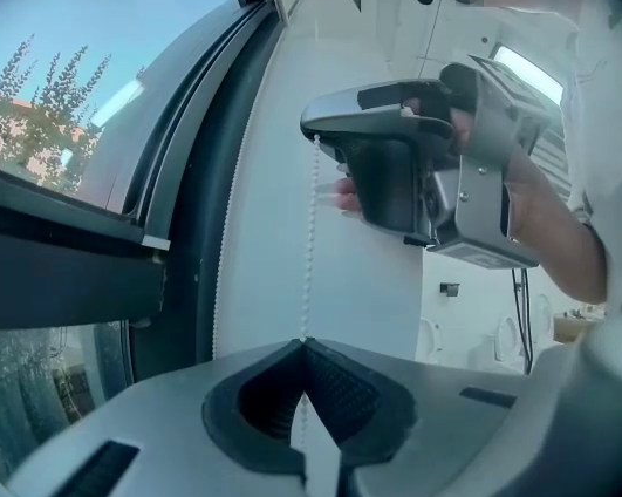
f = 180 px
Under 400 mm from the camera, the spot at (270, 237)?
Yep.
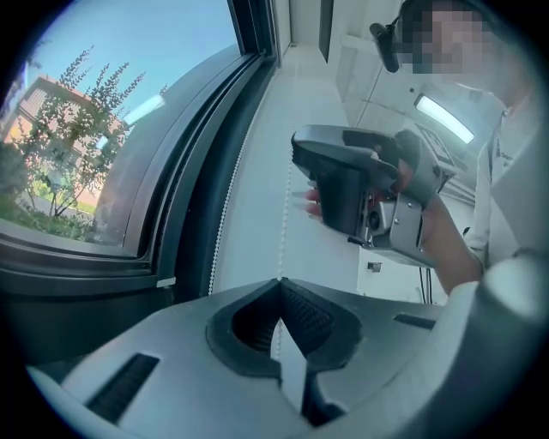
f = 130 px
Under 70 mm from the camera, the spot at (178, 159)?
Nope.
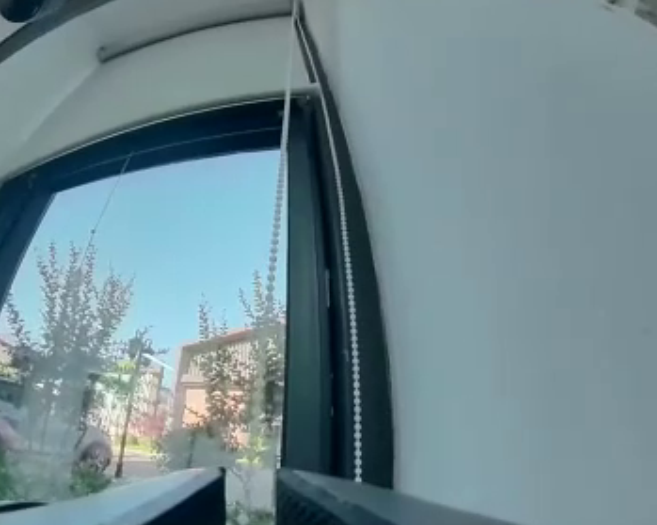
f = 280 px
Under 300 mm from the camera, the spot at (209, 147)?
Nope.
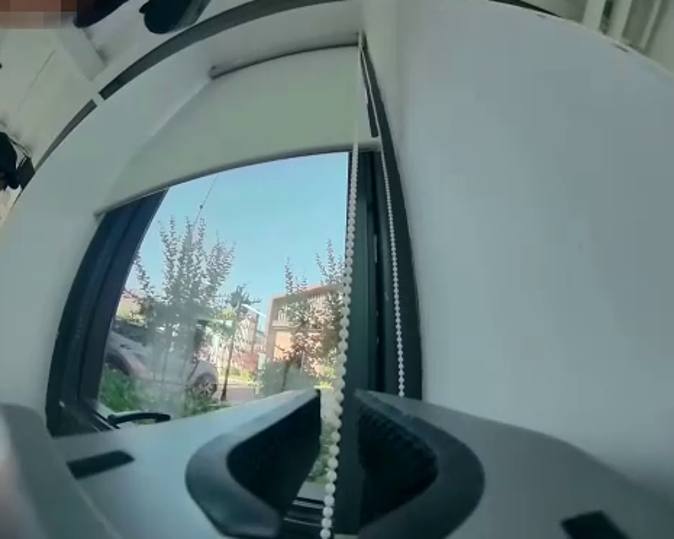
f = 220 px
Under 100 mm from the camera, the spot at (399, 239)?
Nope.
